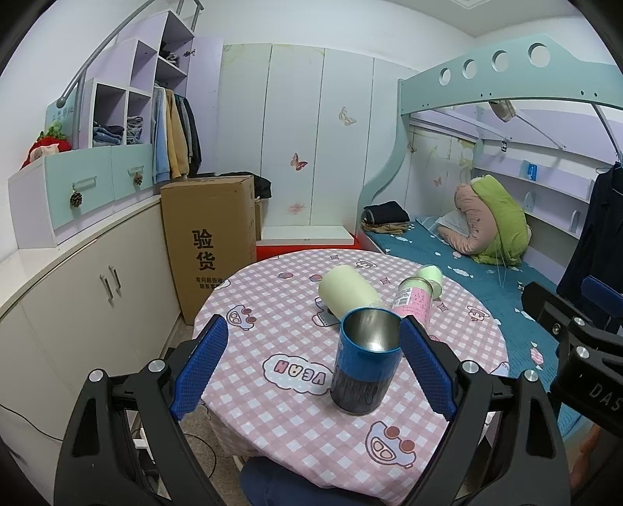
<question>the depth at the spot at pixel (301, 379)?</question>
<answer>27.7 cm</answer>
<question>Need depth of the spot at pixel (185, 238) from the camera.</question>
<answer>110.0 cm</answer>
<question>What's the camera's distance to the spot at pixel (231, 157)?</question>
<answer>162.7 cm</answer>
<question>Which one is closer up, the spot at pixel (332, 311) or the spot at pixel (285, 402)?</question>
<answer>the spot at pixel (285, 402)</answer>
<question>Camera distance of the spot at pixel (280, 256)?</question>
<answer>61.6 cm</answer>
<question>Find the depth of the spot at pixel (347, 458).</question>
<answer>17.5 cm</answer>
